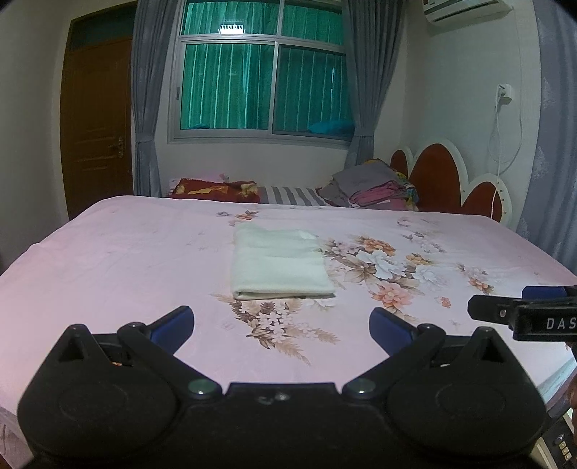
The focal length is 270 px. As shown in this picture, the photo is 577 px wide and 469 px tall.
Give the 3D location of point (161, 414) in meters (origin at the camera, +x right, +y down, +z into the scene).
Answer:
(-0.028, 0.039, 0.044)

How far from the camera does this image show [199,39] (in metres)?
1.766

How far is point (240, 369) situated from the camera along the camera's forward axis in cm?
29.7

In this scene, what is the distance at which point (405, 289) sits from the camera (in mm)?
512

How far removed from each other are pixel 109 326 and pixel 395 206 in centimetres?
176.2

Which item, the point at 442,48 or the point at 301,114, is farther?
the point at 301,114

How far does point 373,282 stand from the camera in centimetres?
52.9

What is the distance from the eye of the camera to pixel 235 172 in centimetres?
221.3

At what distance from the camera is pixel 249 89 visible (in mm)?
2038

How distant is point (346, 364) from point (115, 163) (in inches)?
94.73

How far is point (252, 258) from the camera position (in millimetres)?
495

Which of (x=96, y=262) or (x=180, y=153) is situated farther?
(x=180, y=153)

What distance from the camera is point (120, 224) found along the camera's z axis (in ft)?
2.153

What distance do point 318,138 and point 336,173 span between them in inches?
13.61

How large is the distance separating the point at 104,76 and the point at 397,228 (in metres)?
2.500

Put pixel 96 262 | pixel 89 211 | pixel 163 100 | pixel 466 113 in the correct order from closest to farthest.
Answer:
pixel 96 262 < pixel 89 211 < pixel 466 113 < pixel 163 100

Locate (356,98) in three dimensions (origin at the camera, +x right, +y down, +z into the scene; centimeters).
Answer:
(57.9, -115.8, 203.1)

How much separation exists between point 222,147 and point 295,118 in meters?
0.675

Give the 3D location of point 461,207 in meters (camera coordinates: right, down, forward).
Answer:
(1.082, -0.180, 1.435)

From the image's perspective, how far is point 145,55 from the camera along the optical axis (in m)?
1.554

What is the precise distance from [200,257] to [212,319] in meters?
0.208

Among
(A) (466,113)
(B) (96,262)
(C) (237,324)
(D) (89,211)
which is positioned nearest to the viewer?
(C) (237,324)

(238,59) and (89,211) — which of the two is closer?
(89,211)
